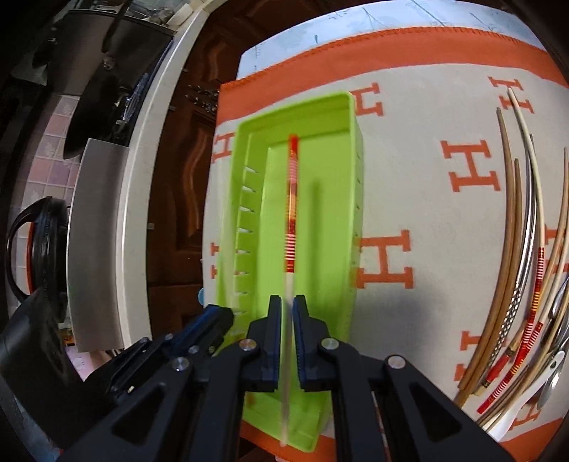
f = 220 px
Estimate the distance from the camera to the spot at pixel (213, 251). Measure in cm. Number only. 25.7
From the camera, how far is the spot at pixel (274, 430) in cm? Number only. 14.9
Depth reading at the spot at pixel (303, 210) in cm? Number only. 19.4
The spot at pixel (216, 71) farther than the spot at pixel (361, 288) by in cm? Number only. 25.5
